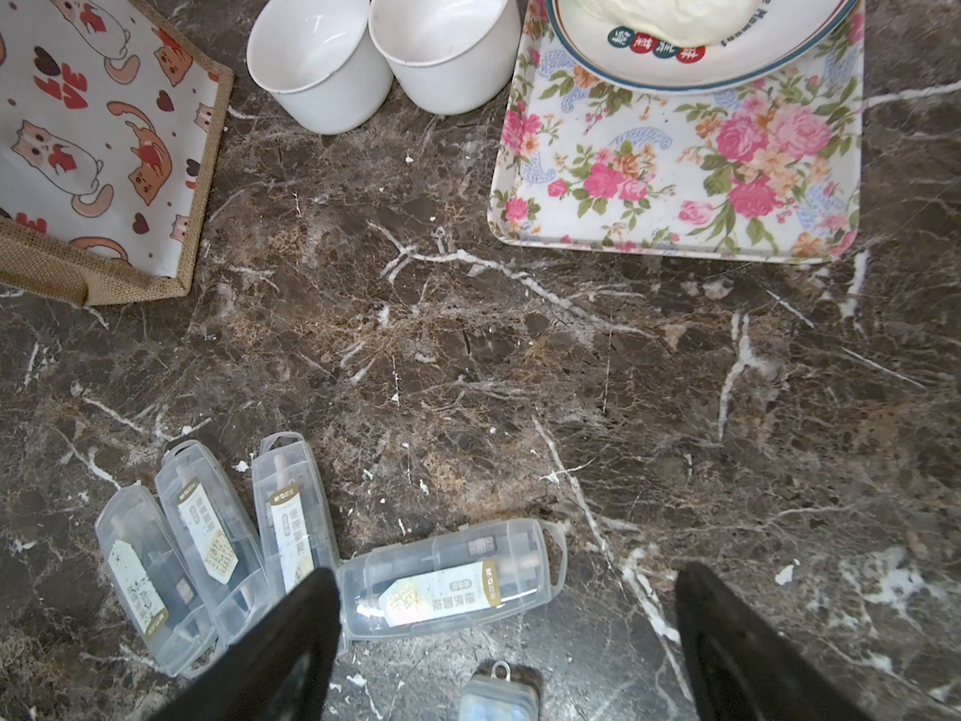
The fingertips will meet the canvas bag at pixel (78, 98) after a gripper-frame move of 30.4 cm left, 11.3 cm up and 26.4 cm forward.
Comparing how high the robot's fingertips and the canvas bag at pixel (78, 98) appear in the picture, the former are lower.
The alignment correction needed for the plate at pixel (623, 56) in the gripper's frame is 7.8 cm right and 13.7 cm up.
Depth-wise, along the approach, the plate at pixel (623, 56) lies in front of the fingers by 27.4 cm.
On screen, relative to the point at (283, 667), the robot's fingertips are higher.
